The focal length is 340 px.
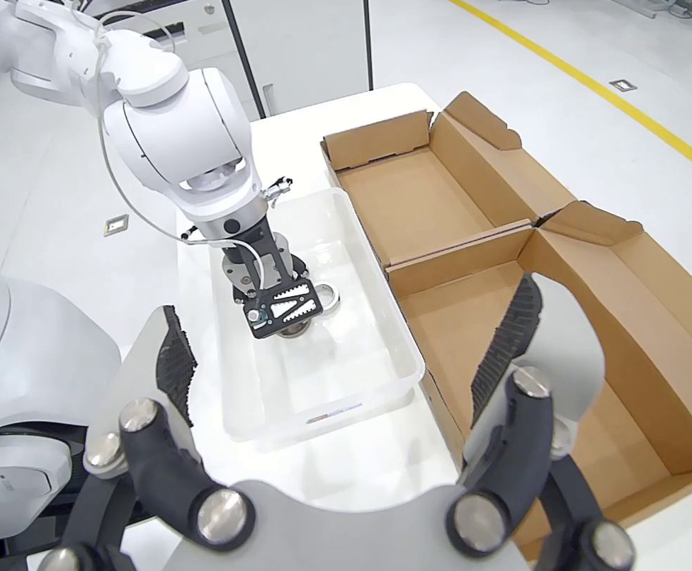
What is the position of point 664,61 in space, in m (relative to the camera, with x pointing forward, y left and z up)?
(2.000, -2.084, 1.471)

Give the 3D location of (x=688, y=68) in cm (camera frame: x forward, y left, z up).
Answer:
(193.0, -219.6, 139.9)

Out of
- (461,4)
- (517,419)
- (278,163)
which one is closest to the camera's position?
(517,419)

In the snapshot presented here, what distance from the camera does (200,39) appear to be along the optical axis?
0.892m

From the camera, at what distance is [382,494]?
0.352 m

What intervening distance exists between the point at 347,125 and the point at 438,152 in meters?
0.217

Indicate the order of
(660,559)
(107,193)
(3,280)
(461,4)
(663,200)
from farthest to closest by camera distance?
(461,4), (107,193), (663,200), (3,280), (660,559)

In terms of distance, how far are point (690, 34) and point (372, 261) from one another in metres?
3.580

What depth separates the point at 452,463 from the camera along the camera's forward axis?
358 millimetres

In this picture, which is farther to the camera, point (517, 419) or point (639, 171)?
point (639, 171)

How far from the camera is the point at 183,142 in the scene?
0.272m

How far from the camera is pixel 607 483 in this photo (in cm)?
32.6

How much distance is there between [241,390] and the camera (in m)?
0.401

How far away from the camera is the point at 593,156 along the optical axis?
158.7 cm

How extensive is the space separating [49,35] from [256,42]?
802mm

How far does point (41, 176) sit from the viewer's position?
195.0cm

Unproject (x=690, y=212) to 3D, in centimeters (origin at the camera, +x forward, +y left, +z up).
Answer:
(132.2, -145.9, 31.3)

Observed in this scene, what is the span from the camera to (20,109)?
2578 millimetres

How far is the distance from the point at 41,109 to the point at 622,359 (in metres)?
3.654

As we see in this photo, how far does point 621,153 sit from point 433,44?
5.197 ft

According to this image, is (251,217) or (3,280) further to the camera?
(3,280)

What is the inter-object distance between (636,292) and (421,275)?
31.4cm

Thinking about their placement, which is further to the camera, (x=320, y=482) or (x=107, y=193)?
(x=107, y=193)
